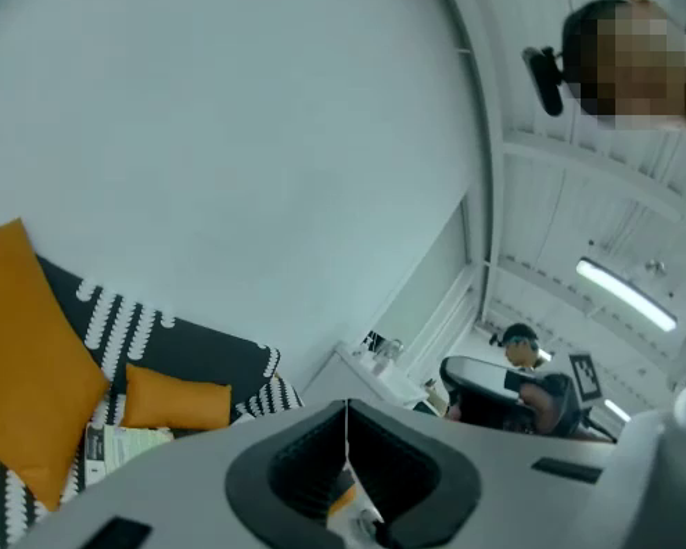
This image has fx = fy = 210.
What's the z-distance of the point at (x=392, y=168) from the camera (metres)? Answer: 0.981 m
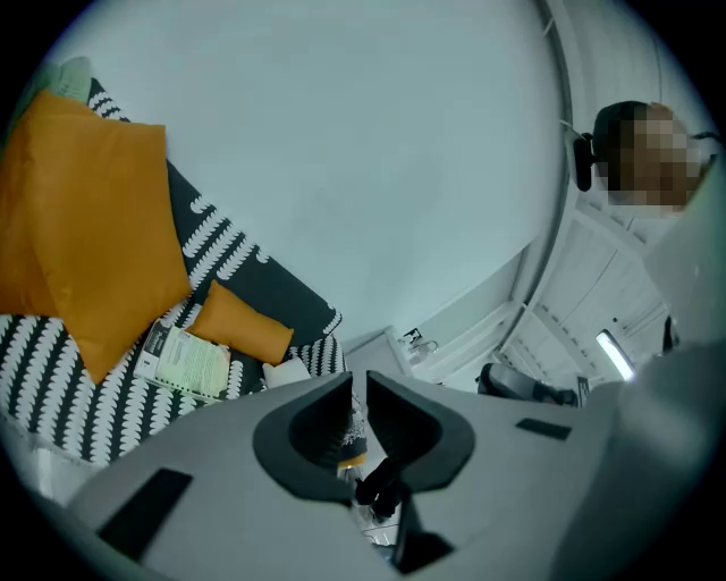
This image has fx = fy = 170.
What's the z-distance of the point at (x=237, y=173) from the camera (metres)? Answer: 0.385 m
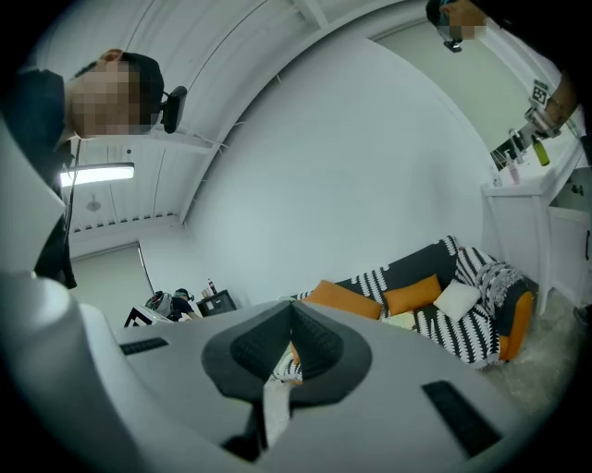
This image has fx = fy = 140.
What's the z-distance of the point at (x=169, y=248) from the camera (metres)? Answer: 2.358 m
